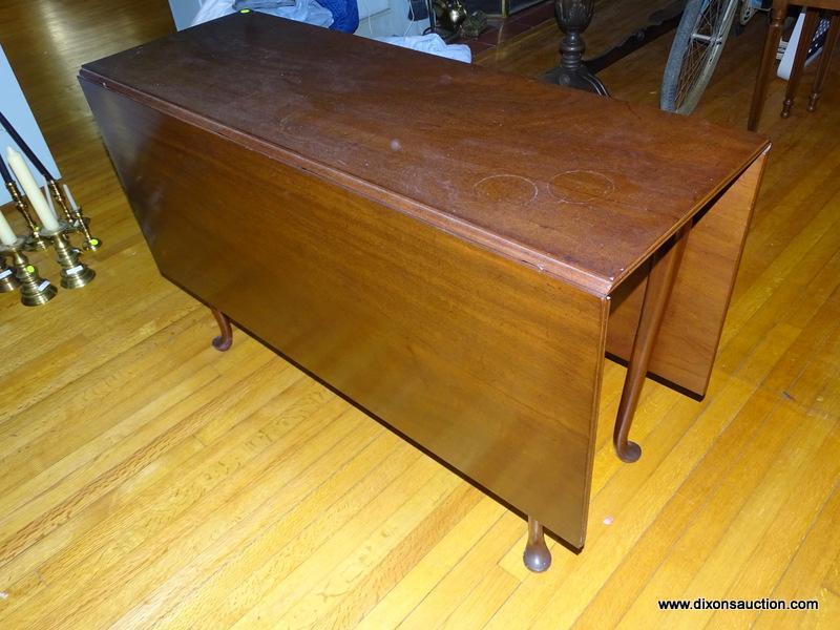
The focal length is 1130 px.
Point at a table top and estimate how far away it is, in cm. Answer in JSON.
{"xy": [448, 139], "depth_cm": 217.1}
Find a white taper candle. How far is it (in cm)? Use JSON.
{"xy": [32, 190], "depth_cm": 303.2}
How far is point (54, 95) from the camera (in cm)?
447.7
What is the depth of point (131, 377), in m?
2.874
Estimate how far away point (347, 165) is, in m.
2.112
